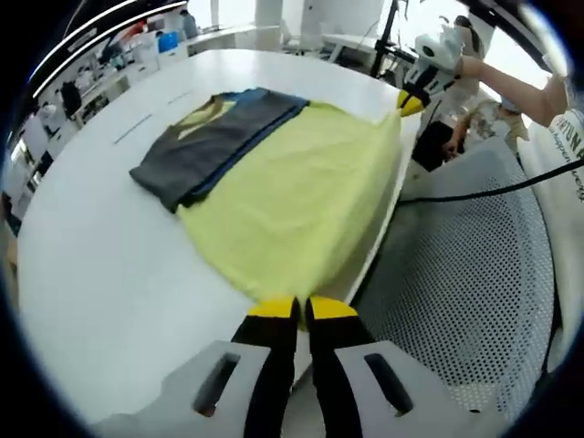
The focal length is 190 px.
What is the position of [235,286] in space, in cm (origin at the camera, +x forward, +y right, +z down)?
(17.2, -6.3, 7.0)

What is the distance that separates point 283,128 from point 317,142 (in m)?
0.065

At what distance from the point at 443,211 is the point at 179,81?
2.587ft

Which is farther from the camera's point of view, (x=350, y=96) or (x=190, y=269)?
(x=350, y=96)

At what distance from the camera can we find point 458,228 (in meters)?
0.137

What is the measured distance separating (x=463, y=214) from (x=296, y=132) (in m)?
0.264

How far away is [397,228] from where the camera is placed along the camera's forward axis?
21.8 centimetres

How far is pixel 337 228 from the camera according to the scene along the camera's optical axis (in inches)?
5.67

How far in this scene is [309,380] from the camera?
13.4 cm

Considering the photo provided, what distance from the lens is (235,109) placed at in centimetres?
32.4

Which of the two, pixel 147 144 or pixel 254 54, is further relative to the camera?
pixel 254 54

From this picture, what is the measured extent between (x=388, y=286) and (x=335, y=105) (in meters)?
0.362

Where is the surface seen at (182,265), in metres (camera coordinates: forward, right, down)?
(0.175, -0.126, 0.055)

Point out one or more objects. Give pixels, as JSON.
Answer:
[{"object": "white table", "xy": [109, 274]}]

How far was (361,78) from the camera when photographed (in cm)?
50.4

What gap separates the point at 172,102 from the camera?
14.22 inches

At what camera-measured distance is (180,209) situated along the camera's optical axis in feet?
0.675

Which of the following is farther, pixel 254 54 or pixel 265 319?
pixel 254 54
